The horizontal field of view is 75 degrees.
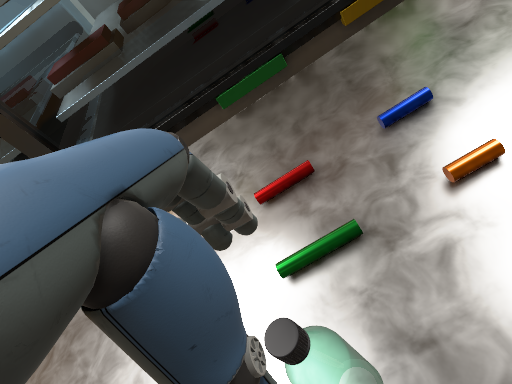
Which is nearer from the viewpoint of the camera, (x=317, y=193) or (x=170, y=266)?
(x=170, y=266)

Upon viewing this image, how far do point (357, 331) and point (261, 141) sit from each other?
503 millimetres

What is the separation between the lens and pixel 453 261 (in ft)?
1.486

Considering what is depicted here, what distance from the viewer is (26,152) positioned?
1.083 meters

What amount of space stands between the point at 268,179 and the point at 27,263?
2.182 feet

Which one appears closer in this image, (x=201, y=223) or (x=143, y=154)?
(x=143, y=154)

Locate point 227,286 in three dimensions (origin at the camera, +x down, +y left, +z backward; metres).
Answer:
(0.037, 0.011, -0.132)

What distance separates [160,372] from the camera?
122 mm

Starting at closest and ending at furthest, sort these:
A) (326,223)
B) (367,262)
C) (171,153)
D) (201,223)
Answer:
(171,153) → (201,223) → (367,262) → (326,223)

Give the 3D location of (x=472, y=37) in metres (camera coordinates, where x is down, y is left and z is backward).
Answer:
(-0.313, -0.439, -0.682)

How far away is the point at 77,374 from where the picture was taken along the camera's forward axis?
0.676 m

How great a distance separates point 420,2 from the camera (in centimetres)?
84.4

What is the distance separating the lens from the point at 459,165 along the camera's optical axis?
1.644 feet

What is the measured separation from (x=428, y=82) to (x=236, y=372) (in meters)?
0.703

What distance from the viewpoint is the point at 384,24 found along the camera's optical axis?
0.865 m

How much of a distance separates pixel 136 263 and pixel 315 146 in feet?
2.129

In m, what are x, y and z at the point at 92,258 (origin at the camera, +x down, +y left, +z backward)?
(0.019, 0.047, -0.096)

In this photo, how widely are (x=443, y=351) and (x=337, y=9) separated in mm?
995

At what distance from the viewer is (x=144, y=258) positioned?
0.110 meters

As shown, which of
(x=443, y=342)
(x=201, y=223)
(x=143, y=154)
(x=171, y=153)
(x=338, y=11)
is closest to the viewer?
(x=143, y=154)

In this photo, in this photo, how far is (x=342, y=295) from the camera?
1.644ft

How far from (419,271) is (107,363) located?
0.592m

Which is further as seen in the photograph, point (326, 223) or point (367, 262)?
point (326, 223)
